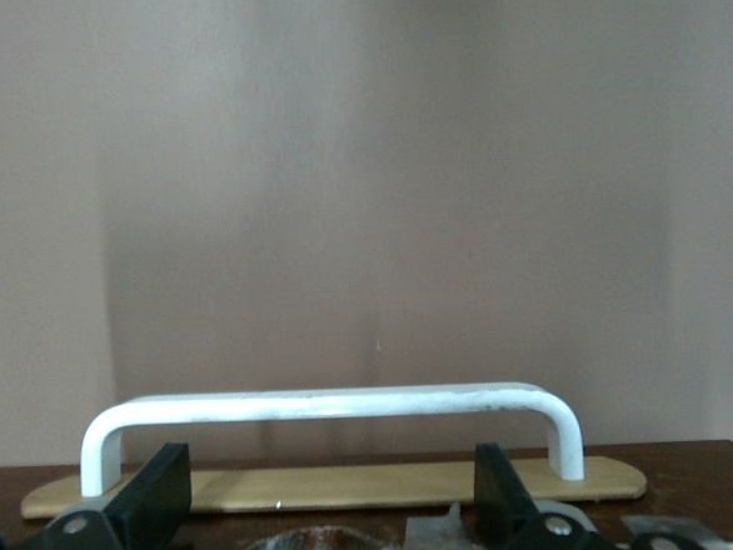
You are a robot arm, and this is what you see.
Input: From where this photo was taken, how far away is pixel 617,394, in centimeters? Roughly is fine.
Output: 30 centimeters.
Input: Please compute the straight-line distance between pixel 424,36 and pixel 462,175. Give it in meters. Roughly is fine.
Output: 0.09 meters.
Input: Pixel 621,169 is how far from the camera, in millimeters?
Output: 295 millimeters.
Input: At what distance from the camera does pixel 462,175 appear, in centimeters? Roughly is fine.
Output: 30 centimeters.
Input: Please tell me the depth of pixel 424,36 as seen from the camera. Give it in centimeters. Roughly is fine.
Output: 29 centimeters.
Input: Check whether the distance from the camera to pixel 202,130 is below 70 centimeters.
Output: Yes.
